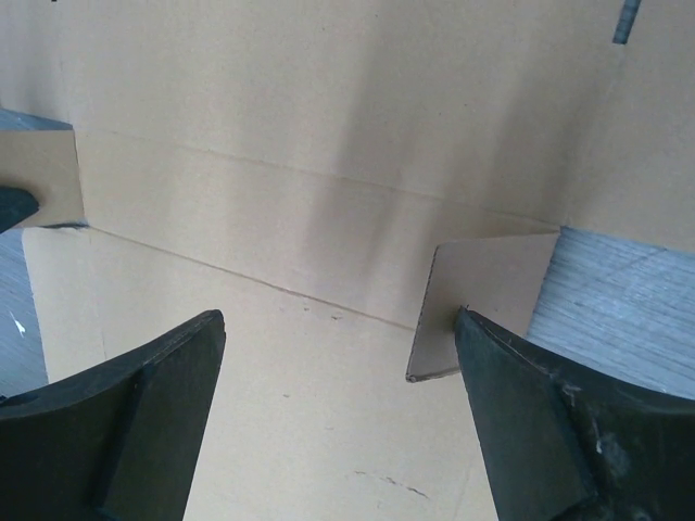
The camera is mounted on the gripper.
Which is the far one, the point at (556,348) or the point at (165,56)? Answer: point at (165,56)
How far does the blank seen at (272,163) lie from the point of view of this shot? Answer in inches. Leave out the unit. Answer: 7.7
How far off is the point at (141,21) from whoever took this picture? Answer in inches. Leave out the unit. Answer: 7.9
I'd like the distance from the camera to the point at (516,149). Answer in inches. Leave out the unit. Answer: 6.1
